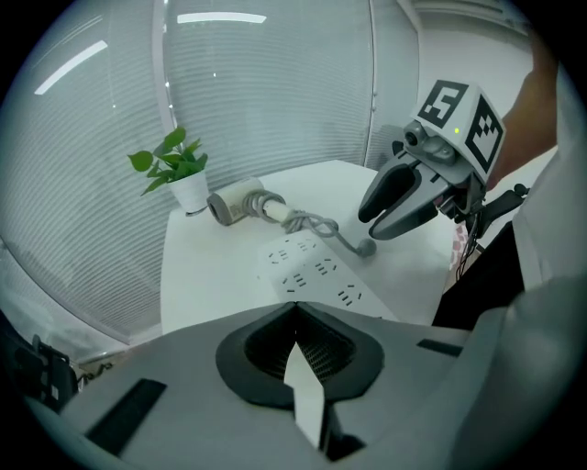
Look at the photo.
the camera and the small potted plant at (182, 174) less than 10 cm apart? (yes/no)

No

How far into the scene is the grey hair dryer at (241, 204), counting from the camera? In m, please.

Roughly 0.270 m from the viewpoint.

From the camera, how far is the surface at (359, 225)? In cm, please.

The depth is 26.8 cm.

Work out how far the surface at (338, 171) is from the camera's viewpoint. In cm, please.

Close to 53.7 cm.

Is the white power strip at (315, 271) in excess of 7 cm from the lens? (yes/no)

Yes

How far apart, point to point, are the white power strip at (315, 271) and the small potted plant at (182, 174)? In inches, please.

Just about 14.3 in.

